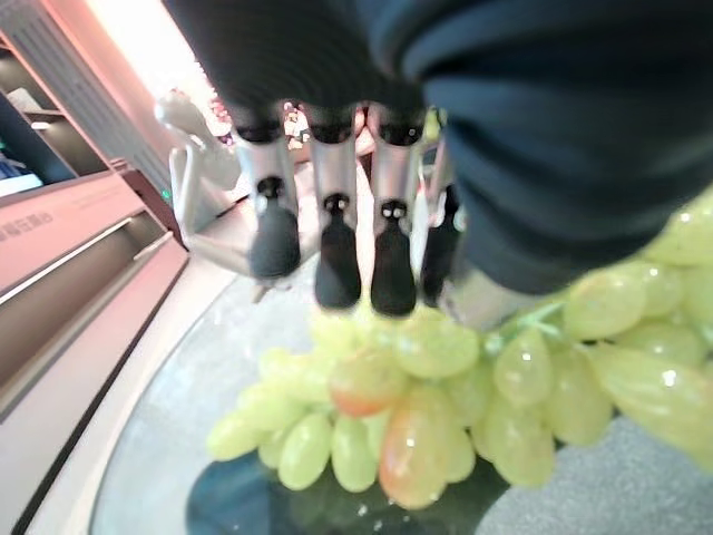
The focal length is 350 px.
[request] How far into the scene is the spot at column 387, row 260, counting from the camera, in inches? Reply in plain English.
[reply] Relative to the camera, the spot at column 387, row 260 sits at a depth of 4.5 in.
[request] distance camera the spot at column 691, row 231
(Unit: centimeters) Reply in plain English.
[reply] The range from the camera to the spot at column 691, row 231 is 11.7 cm.
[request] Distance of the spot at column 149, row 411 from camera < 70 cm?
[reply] Yes.
